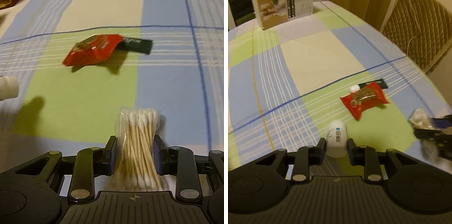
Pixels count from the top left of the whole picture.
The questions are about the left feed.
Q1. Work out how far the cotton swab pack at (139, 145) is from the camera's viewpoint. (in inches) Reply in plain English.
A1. The estimated depth of the cotton swab pack at (139, 145) from the camera is 5.3 in.

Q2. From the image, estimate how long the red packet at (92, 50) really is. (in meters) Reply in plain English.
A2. Judging from the image, the red packet at (92, 50) is about 0.079 m long.

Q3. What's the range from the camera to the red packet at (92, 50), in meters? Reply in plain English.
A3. The z-distance from the camera to the red packet at (92, 50) is 0.200 m.

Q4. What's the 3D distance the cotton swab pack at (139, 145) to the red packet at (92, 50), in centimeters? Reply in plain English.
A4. From the cotton swab pack at (139, 145) to the red packet at (92, 50) it is 12.0 cm.

